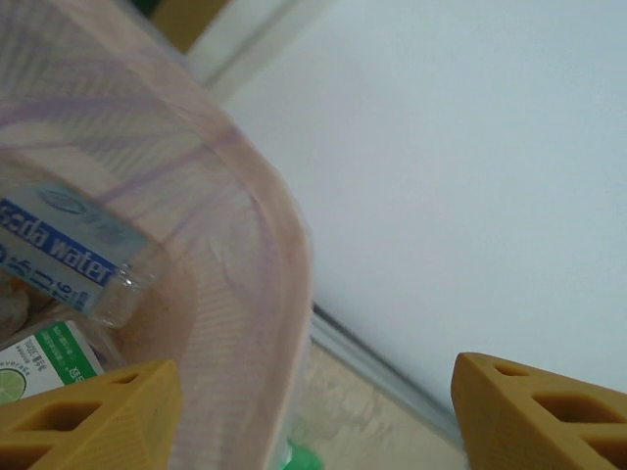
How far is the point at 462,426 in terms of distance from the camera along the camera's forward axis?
0.288ft

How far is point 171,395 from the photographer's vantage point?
0.296 feet

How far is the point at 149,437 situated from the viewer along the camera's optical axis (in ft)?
0.26

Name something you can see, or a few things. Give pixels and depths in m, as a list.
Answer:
- green label [47, 360]: 0.240 m
- blue label [67, 253]: 0.229 m

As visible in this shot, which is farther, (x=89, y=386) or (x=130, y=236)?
(x=130, y=236)

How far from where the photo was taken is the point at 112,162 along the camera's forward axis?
23.8 centimetres

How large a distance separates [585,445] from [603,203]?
1.490ft

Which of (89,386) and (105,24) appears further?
(105,24)

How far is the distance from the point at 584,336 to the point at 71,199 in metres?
0.69

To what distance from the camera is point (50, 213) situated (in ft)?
0.76

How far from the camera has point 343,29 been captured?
35.4cm

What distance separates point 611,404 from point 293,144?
1.413 feet

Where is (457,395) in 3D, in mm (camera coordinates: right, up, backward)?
(35, -39, -91)

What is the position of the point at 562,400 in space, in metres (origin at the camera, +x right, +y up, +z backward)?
(0.047, -0.031, -0.070)

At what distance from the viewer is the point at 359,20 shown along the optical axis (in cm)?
34.4

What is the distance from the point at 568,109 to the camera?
1.144 ft

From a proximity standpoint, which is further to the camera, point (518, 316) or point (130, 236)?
point (518, 316)

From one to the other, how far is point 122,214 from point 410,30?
0.940ft
